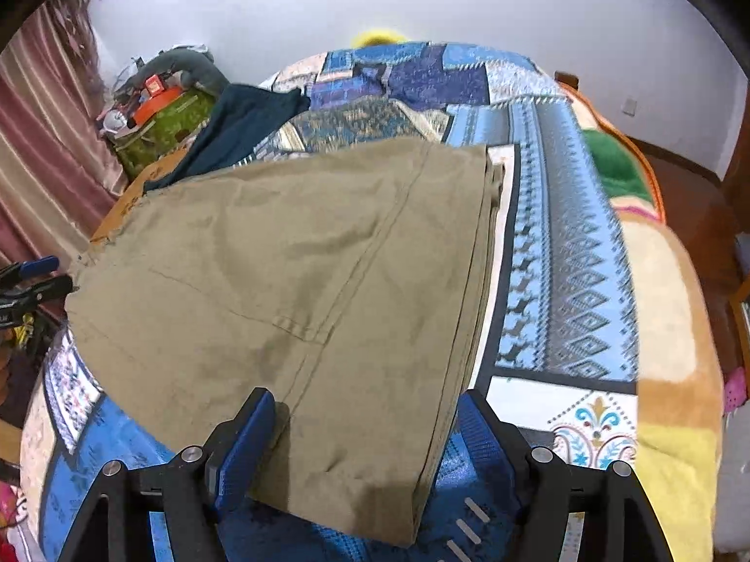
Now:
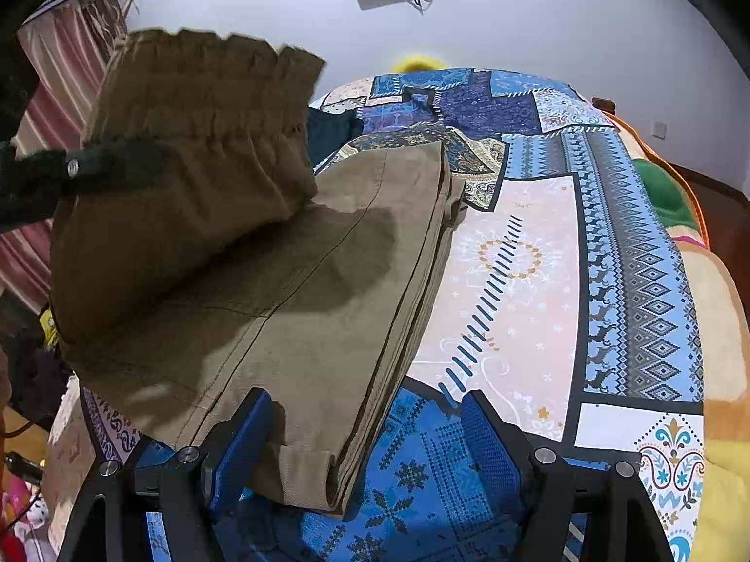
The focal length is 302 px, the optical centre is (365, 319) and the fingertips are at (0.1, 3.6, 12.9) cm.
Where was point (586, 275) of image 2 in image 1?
[511, 245]
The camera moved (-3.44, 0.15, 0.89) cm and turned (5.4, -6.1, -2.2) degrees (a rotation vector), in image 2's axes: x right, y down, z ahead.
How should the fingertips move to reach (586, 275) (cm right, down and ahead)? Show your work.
Match in image 1: (511, 245)
Lens distortion: too large to triangulate
Depth by eye ≈ 17.0 cm
Right of the camera ≈ 15.7 cm
Down from the camera ≈ -3.1 cm
From the fingertips = (right, down, depth) - fingertips = (15.7, -3.1, 17.0) - (0.1, 3.6, 12.9) = (15.6, -6.7, 4.1) cm
Between the fingers? no
